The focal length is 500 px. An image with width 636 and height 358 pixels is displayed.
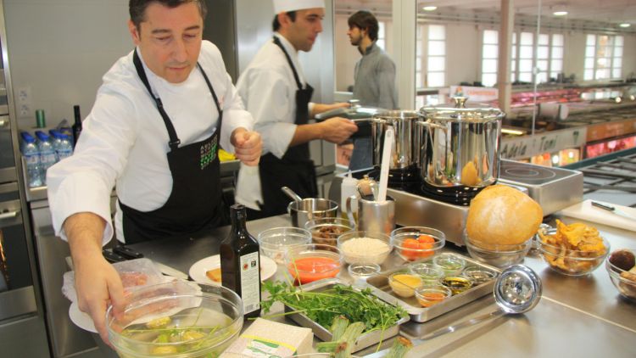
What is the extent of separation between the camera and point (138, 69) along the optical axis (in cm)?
164

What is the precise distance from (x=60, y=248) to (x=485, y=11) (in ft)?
8.69

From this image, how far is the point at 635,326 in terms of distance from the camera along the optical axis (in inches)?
40.8

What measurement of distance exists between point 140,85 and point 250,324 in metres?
0.97

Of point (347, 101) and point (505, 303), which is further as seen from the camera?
point (347, 101)

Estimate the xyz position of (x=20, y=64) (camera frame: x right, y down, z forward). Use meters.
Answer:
(-1.79, -0.69, 3.02)

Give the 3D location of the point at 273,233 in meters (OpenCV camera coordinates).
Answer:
(-0.14, 0.17, 1.54)

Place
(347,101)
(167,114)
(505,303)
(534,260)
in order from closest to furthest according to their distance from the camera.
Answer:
(505,303) → (534,260) → (167,114) → (347,101)

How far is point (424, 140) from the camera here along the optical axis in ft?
5.16

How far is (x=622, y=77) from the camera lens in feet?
7.39

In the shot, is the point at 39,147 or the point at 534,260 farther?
the point at 39,147

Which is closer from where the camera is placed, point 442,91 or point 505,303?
point 505,303

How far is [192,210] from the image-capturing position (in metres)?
1.83

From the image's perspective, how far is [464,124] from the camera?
4.74ft

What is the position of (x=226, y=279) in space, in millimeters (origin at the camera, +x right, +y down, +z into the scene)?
(-192, 212, 1057)

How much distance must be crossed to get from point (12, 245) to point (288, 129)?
5.42 feet

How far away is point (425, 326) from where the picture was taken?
1.03 m

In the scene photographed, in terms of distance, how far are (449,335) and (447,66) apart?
97.0 inches

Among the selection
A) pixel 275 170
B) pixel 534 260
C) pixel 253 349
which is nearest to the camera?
pixel 253 349

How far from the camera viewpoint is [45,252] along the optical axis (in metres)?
2.58

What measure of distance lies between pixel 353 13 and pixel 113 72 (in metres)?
2.47

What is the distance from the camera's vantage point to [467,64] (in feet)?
10.1

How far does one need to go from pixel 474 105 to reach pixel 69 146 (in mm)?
2259
